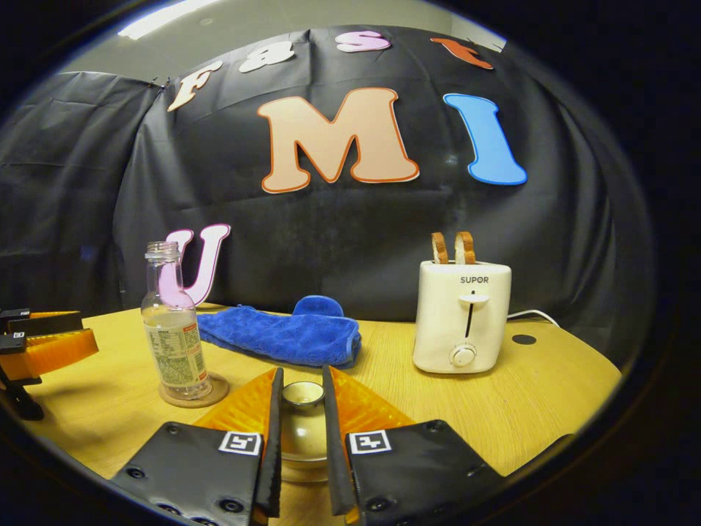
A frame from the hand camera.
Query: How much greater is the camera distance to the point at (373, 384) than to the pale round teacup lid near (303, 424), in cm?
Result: 19 centimeters
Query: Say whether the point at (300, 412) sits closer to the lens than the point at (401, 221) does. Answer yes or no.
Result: yes
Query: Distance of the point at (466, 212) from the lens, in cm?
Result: 49 centimeters
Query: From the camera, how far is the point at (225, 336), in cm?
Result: 35 centimeters
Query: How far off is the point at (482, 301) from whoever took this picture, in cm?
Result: 25 centimeters
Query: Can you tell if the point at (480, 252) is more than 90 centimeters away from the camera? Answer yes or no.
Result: no
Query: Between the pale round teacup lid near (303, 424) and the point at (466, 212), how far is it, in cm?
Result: 54 centimeters
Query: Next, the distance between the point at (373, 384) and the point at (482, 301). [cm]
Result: 19 centimeters
